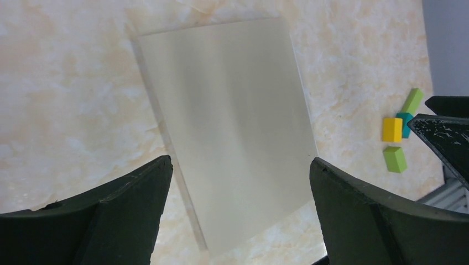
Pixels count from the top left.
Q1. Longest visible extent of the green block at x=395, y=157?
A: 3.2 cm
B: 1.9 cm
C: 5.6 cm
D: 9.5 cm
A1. C: 5.6 cm

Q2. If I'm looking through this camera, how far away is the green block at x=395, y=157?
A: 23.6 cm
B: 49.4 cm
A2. B: 49.4 cm

